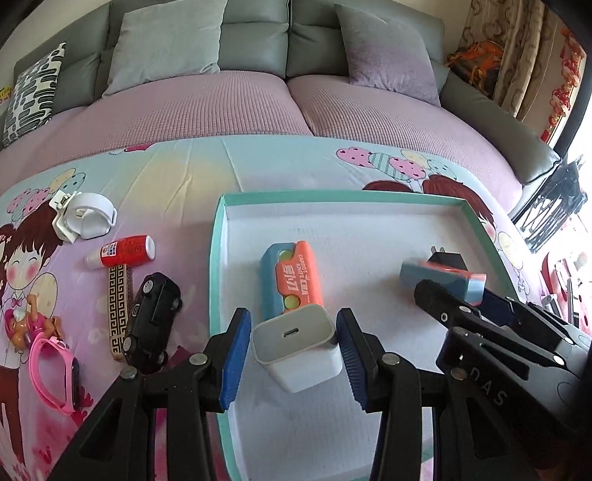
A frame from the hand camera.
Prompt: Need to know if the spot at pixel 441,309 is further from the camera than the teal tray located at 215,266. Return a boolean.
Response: false

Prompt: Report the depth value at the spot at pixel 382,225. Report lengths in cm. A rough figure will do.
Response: ~24 cm

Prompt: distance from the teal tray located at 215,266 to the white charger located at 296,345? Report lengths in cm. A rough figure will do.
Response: ~9 cm

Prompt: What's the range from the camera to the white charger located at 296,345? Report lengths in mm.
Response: ~96 mm

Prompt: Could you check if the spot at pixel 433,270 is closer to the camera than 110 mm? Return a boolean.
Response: false

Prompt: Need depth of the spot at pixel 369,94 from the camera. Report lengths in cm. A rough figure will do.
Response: ~56 cm

